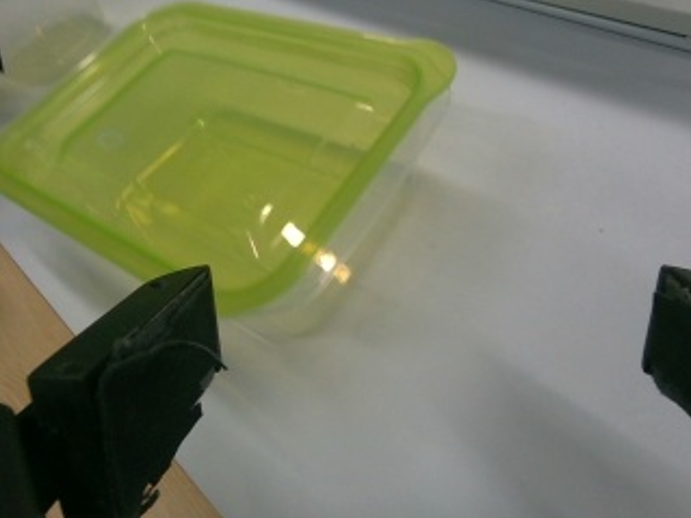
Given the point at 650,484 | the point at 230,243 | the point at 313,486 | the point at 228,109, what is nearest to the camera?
the point at 650,484

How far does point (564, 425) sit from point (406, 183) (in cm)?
10.7

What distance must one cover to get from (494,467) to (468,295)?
0.180 ft

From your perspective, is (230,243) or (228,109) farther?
(228,109)

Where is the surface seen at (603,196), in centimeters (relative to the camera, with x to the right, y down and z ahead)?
(9.4, -2.3, 16.4)

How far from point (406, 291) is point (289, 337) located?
0.045 meters

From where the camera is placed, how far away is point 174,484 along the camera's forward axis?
167mm

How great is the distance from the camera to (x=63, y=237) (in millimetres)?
231

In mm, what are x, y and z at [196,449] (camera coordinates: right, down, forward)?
(-48, 62, 158)

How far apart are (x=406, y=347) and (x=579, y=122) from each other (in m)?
0.117

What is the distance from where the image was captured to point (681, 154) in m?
0.162

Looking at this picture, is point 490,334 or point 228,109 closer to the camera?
point 490,334

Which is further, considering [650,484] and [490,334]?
[490,334]

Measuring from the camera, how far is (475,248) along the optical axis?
16.8cm

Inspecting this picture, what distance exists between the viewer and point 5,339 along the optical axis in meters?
0.230

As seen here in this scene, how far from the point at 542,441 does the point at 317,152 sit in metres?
0.148

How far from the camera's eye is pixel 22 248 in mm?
234

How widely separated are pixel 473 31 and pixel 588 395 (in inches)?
7.17

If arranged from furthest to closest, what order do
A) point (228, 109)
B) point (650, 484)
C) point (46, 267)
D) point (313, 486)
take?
point (228, 109)
point (46, 267)
point (313, 486)
point (650, 484)

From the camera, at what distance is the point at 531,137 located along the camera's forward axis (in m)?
0.186

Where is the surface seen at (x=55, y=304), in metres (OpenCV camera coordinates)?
(-0.122, 0.019, 0.210)

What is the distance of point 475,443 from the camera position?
135 millimetres

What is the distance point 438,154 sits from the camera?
0.639ft
